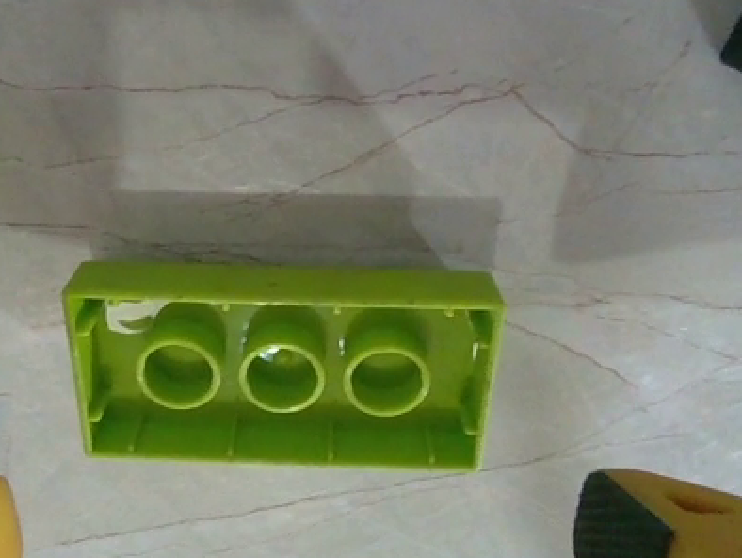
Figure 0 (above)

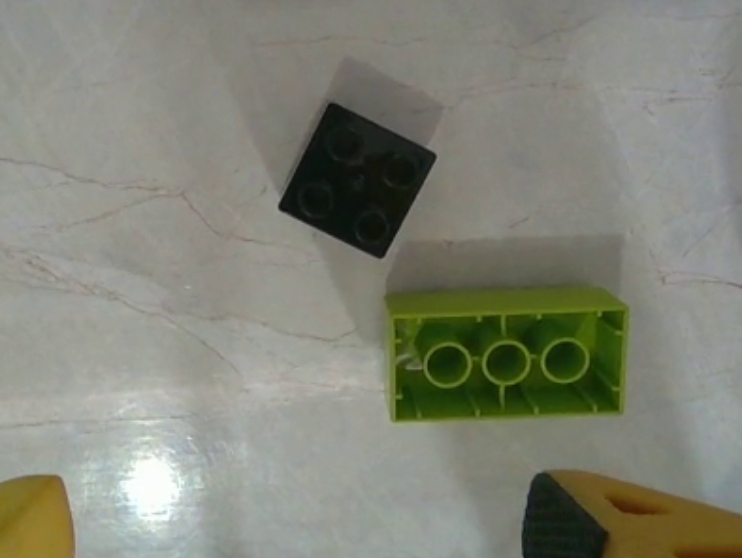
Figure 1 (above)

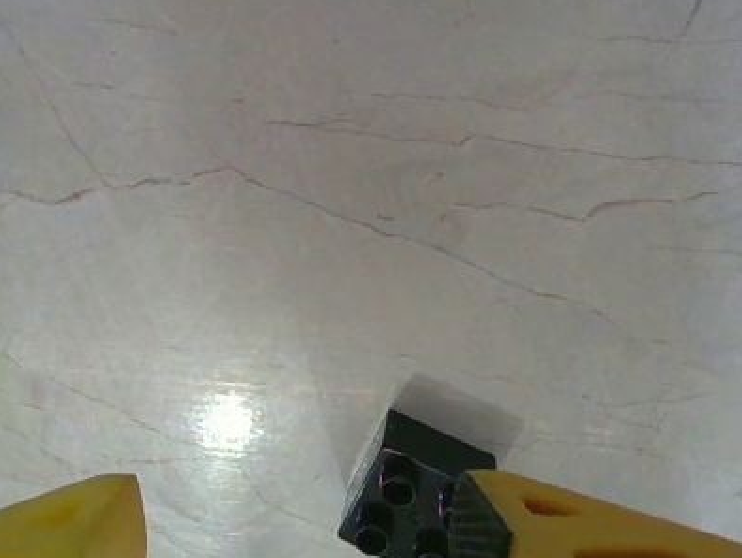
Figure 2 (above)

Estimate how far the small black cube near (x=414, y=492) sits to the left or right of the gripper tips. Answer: Right by 30 mm.
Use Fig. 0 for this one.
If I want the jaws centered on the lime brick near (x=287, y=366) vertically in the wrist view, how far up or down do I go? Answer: Up by 1 mm.
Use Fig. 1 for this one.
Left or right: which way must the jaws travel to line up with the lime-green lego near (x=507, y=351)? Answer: Right.
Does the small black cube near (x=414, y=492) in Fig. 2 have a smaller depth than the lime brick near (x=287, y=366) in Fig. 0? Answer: No.
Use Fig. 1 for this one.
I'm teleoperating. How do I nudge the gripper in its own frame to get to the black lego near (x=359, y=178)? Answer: Right by 17 mm; up by 1 mm; forward by 111 mm.
